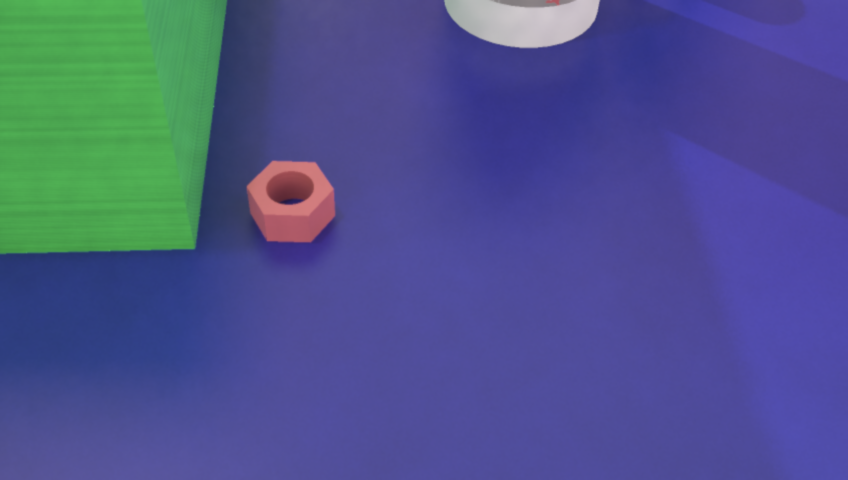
Please determine how far apart pixel (729, 82) and the nut located at (291, 187) are. Close to 5.5 inches.
Please determine how far apart pixel (295, 88) and pixel (653, 59) are. Just about 4.4 inches.
distance camera pixel (111, 419) It's 8.6 inches away.
So how far away from us is the nut located at (291, 187) in this picture? It's roughly 10.3 inches from the lens.
Determine whether pixel (729, 82) is located at a distance greater than 22 inches from the camera. (yes/no) no
Quick one: depth of pixel (295, 88)? Somewhere near 11.6 inches.
Let me check the distance from pixel (82, 157) to pixel (111, 419). Somewhere around 2.4 inches.
So how far away from us is pixel (653, 59) in this picture? The depth is 12.2 inches.
